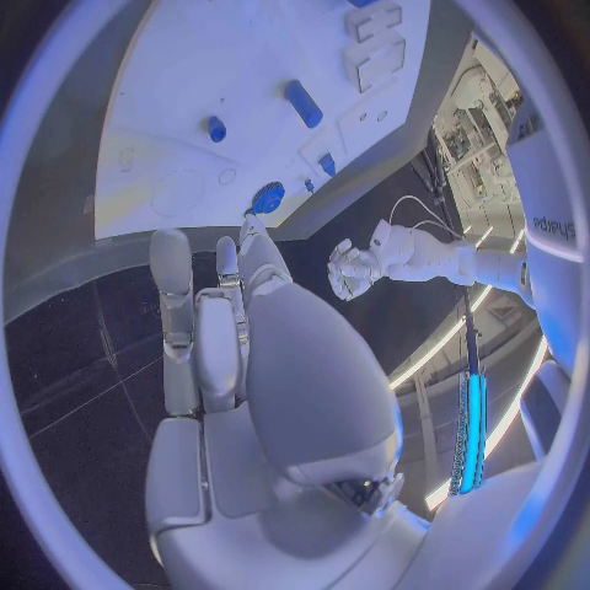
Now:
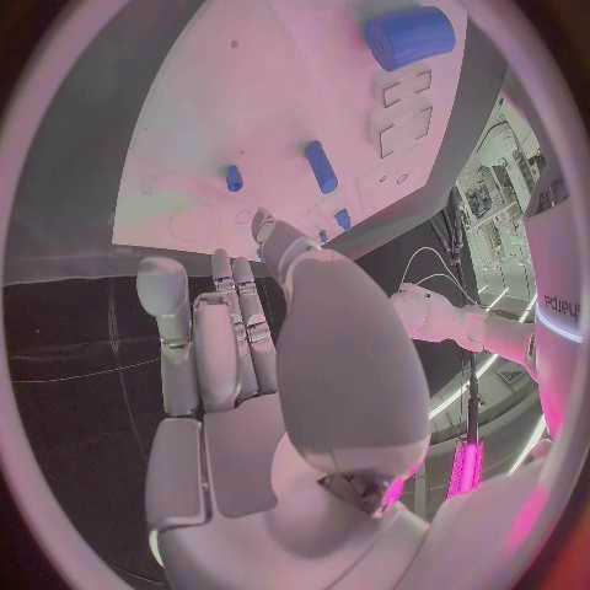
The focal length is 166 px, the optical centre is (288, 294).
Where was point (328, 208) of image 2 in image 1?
[312, 153]
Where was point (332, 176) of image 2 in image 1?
[316, 109]
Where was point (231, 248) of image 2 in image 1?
[216, 218]
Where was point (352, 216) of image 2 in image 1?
[336, 161]
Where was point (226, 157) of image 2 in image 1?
[206, 109]
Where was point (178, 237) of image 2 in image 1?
[163, 214]
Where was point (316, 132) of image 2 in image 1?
[294, 71]
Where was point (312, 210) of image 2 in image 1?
[296, 158]
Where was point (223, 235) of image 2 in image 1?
[208, 201]
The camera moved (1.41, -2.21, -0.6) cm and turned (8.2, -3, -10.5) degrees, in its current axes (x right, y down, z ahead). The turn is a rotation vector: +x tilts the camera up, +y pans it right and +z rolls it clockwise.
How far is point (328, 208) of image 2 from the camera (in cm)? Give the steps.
In image 1: (312, 153)
Lens distortion: too large to triangulate
Depth ≈ 25.2 cm
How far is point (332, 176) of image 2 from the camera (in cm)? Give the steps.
In image 1: (316, 109)
Lens distortion: too large to triangulate
Depth ≈ 12.0 cm
